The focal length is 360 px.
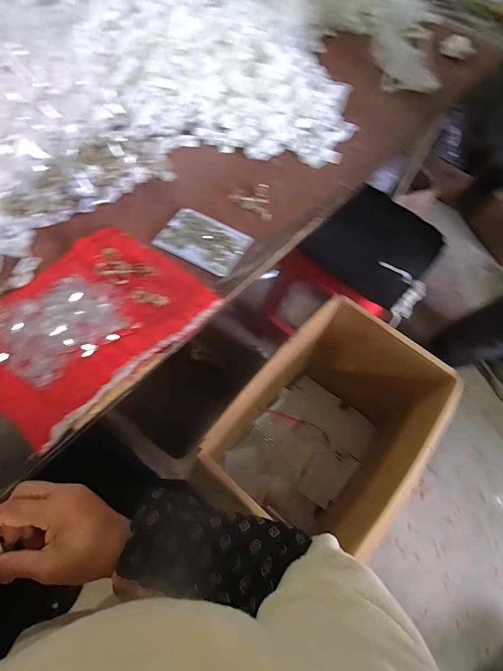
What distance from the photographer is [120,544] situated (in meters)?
0.31

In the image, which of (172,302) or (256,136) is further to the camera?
(256,136)

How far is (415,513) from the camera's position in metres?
1.12

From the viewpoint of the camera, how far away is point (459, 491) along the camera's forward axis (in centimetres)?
115.1

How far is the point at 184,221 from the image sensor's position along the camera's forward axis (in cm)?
60.7

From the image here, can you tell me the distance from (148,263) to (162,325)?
0.11 meters

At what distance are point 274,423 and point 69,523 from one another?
0.78 m

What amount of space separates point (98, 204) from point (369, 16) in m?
0.92

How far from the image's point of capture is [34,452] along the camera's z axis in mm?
413

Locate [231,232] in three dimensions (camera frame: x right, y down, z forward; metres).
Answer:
(-0.034, -0.170, 0.601)

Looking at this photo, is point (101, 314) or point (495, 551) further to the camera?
point (495, 551)

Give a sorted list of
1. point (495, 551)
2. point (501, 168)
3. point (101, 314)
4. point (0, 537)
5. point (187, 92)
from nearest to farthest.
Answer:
point (0, 537), point (101, 314), point (187, 92), point (495, 551), point (501, 168)

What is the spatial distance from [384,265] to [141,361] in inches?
25.68

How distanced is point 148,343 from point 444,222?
1.63 metres

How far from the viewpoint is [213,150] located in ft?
2.33

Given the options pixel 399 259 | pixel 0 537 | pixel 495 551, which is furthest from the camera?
pixel 495 551

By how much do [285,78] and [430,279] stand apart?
109.4 centimetres

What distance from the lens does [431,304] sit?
1392 millimetres

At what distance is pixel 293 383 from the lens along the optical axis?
111.3cm

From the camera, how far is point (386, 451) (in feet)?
2.92

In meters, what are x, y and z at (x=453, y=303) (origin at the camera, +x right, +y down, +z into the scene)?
(0.804, -0.125, 1.451)

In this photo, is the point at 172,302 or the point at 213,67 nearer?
the point at 172,302

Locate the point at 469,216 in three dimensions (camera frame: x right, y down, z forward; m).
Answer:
(1.041, -0.564, 1.753)
